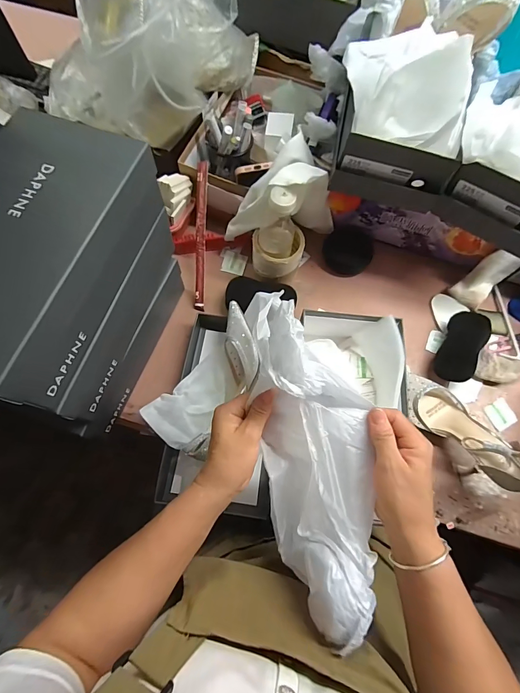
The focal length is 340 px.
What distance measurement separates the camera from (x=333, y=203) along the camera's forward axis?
647 mm

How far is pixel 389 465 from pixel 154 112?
2.256ft

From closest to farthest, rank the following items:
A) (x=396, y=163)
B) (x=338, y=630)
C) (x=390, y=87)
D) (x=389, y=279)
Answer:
(x=338, y=630), (x=390, y=87), (x=396, y=163), (x=389, y=279)

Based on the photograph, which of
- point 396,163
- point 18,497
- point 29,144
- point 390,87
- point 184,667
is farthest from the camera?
point 18,497

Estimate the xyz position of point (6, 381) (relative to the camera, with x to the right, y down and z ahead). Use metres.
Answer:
(-0.214, 0.030, 0.287)

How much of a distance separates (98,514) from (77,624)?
0.95 meters

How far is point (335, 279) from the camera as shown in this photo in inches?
26.13

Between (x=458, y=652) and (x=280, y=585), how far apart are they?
6.59 inches

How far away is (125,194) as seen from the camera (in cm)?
37.0

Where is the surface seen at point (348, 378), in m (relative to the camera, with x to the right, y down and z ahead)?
(0.152, 0.055, 0.584)

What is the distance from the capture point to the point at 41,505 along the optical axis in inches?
42.14

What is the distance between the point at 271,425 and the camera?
14.77 inches

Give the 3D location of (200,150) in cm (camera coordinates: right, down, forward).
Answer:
(-11.6, -38.1, 66.6)

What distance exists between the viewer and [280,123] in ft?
2.17

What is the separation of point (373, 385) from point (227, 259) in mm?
356

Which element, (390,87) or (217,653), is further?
(390,87)

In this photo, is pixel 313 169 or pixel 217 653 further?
pixel 313 169

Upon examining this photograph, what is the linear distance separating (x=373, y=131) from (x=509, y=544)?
24.60 inches

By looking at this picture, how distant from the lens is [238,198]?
0.60 m

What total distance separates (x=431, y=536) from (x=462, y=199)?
453mm

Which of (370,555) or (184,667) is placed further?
(370,555)

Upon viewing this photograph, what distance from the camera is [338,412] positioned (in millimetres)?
343

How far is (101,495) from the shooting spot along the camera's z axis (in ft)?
3.70
